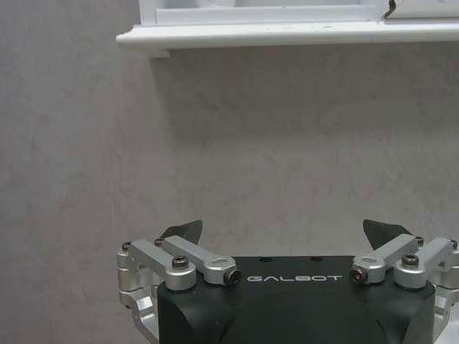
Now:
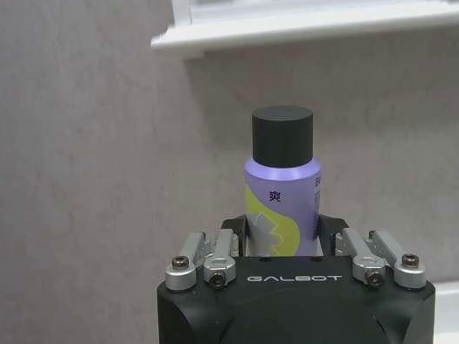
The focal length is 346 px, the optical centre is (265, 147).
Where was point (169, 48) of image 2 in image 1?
[134, 43]
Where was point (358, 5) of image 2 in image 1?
[308, 19]
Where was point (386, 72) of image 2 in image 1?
[336, 82]
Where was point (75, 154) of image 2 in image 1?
[37, 143]
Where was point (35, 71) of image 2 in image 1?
[2, 59]
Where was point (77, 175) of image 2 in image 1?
[38, 164]
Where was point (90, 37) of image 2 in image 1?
[60, 31]
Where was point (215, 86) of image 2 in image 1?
[179, 86]
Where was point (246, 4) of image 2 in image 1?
[208, 11]
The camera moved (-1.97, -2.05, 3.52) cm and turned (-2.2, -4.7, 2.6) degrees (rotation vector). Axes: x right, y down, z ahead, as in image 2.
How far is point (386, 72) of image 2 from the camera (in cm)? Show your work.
Same point in image 1: (336, 82)
Lens distortion: small
Without the rotation = (336, 82) rotated by (2.2, 4.7, -2.6) degrees = (363, 63)
Disparity in x = 363 - 386 = -23 px
Pixels from centre = 363 - 265 = 98 px
Depth = (focal length × move right - pixels from centre × move ahead) / disparity = (346 × (-1.97) - 98 × 3.52) / (-23) = (-681.62 - 344.96) / (-23) = -1026.58 / (-23) = 44.6 cm
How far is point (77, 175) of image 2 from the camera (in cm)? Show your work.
Same point in image 1: (38, 164)
Lens distortion: small
Without the rotation = (38, 164) rotated by (2.2, 4.7, -2.6) degrees = (78, 159)
Disparity in y = 159 - 175 = -16 px
Pixels from centre = 159 - 147 = 12 px
Depth = (focal length × move down - pixels from centre × move ahead) / disparity = (346 × (-2.05) - 12 × 3.52) / (-16) = (-709.3 - 42.24) / (-16) = -751.54 / (-16) = 47.0 cm
